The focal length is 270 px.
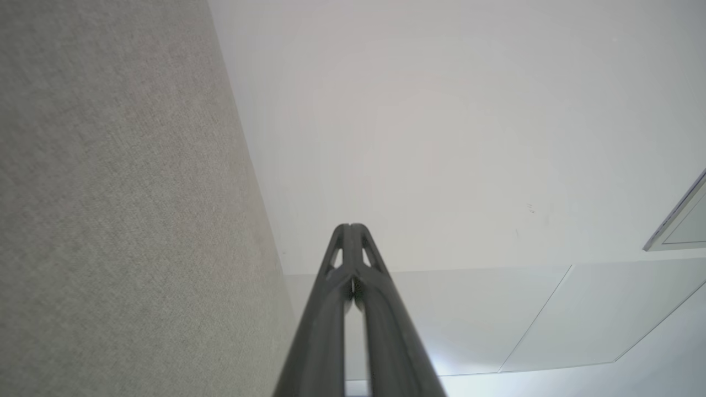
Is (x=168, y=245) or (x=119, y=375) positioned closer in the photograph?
(x=119, y=375)

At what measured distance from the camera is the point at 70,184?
5.03 inches

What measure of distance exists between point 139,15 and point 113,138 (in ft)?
0.293

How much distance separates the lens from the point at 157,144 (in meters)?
0.185

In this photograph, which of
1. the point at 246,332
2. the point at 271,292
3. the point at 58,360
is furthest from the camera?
the point at 271,292

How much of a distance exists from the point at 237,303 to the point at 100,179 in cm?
19.2

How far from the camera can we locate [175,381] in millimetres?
190

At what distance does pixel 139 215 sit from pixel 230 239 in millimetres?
118

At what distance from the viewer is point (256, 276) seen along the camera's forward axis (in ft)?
1.123

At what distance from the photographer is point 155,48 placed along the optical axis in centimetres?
18.7

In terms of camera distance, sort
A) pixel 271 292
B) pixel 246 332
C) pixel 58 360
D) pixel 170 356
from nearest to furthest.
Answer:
pixel 58 360 < pixel 170 356 < pixel 246 332 < pixel 271 292

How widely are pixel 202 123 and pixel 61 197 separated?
0.133 m

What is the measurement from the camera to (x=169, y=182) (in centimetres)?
19.4

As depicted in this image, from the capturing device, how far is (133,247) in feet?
0.531

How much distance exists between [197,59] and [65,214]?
17.3cm

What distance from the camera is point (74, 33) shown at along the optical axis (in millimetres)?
129

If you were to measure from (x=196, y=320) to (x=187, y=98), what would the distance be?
0.598ft

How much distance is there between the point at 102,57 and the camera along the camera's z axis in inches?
5.74

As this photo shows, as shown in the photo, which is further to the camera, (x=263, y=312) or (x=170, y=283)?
(x=263, y=312)

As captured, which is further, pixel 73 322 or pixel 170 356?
pixel 170 356

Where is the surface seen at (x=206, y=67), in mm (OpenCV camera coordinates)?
(-136, -114, 252)

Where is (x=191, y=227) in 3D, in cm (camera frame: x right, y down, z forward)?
(-12.9, 3.1, 21.6)

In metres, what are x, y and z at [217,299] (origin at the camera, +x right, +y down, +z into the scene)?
(-0.123, 0.103, 0.247)
